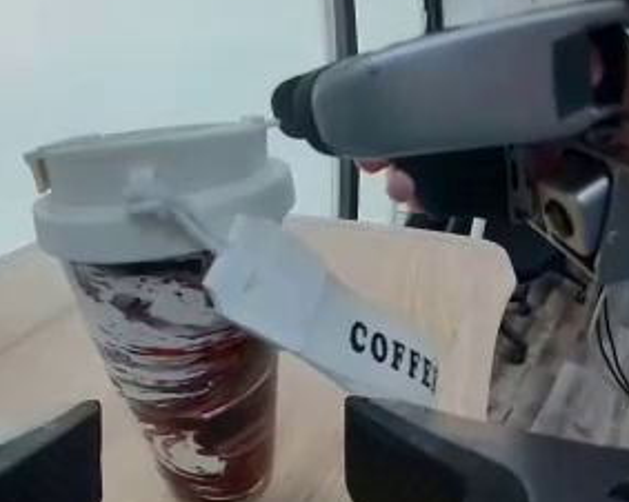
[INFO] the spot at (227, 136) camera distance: 7.7 cm
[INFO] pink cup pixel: not visible
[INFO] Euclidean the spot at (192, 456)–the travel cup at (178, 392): 4.3 cm
